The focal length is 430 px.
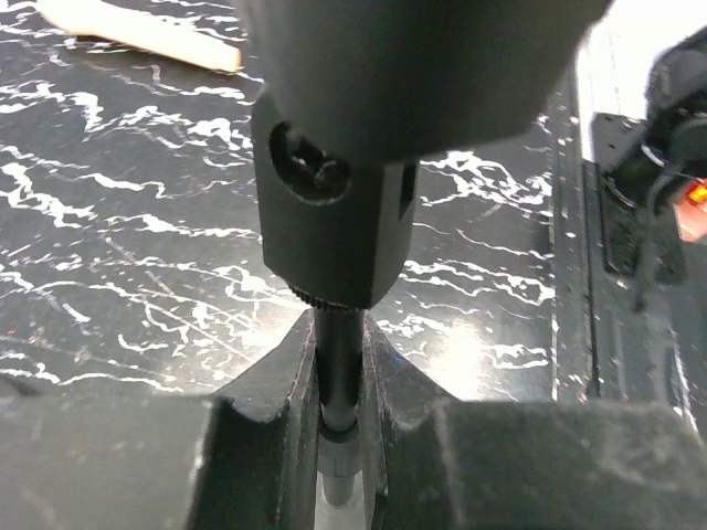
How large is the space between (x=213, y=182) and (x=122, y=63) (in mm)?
214

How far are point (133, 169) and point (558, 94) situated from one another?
18.58 inches

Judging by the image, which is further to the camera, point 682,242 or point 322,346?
point 682,242

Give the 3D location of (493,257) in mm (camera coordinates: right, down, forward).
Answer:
(132, -10, 387)

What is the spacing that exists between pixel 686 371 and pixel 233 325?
1.200ft

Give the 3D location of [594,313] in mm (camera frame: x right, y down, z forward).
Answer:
(215, 38, 369)

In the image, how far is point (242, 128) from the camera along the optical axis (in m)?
0.449

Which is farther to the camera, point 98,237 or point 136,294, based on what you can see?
point 98,237

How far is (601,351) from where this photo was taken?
35.3 centimetres

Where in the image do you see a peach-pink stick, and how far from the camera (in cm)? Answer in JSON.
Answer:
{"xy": [144, 31], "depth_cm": 47.4}

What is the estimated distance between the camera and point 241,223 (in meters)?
0.395

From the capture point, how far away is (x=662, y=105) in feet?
1.072

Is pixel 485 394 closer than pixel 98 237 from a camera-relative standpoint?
Yes

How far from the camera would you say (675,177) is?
1.208 ft

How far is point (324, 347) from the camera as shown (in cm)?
10.5

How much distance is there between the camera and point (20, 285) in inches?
14.14

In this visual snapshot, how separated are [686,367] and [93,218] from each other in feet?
1.717

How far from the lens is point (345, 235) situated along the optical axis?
62 millimetres
